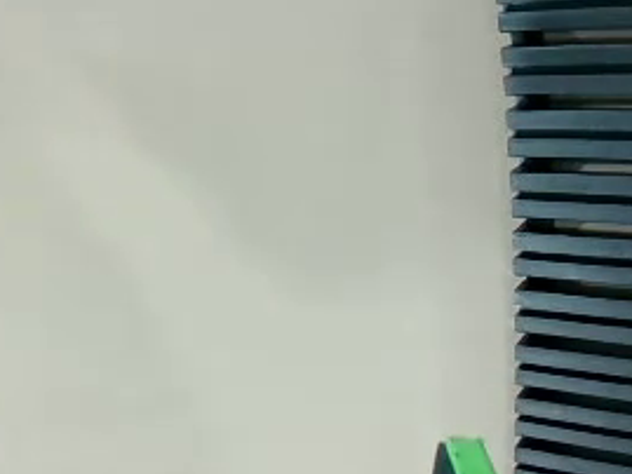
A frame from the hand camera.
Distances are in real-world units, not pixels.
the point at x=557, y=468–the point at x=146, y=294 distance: 18 centimeters.
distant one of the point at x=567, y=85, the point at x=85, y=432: The point at x=85, y=432.
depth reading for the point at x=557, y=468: 23 centimeters.
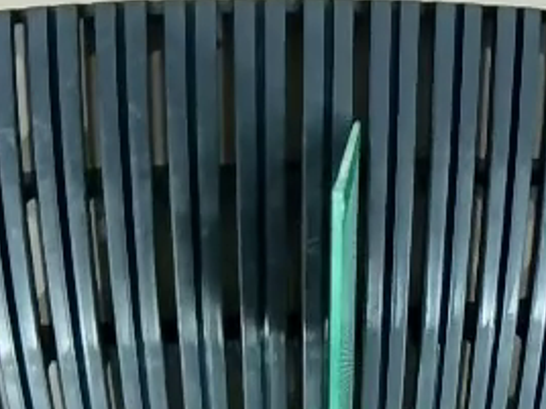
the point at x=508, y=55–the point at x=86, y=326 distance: 12 centimeters.
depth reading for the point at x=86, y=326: 18 centimeters.
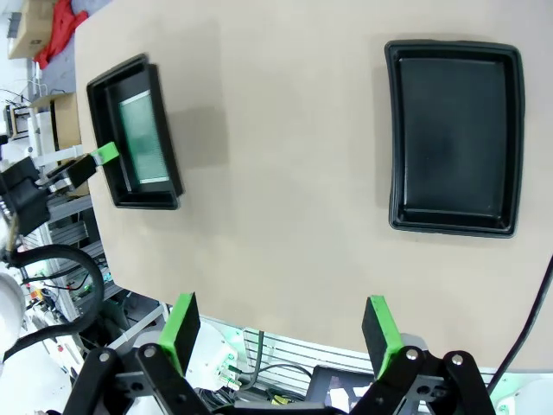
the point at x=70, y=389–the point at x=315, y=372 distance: 353 centimeters.
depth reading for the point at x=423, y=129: 29 centimeters.
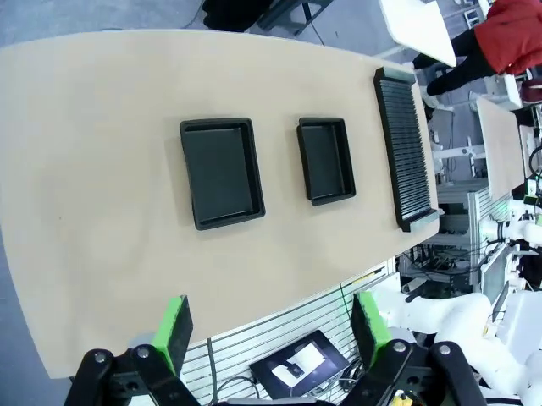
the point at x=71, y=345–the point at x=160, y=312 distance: 18 centimeters.
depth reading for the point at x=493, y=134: 150 centimeters.
